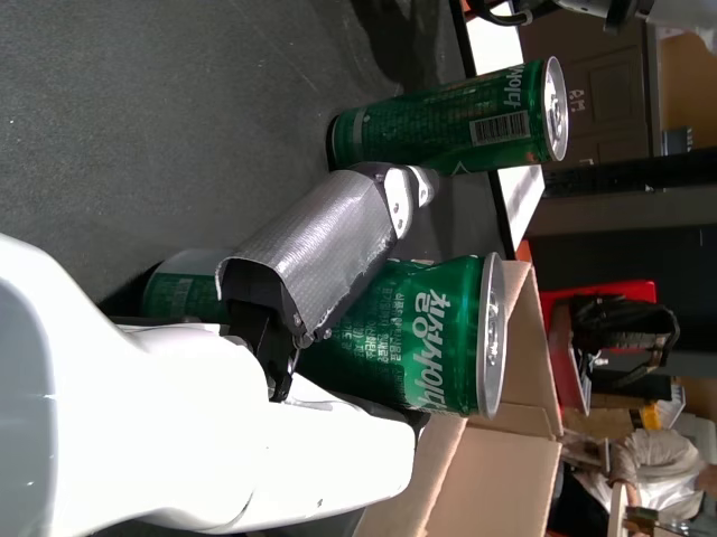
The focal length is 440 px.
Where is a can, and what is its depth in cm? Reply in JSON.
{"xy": [496, 120], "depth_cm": 21.0}
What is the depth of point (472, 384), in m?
0.122
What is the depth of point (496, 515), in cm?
34.9
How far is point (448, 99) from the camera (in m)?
0.227
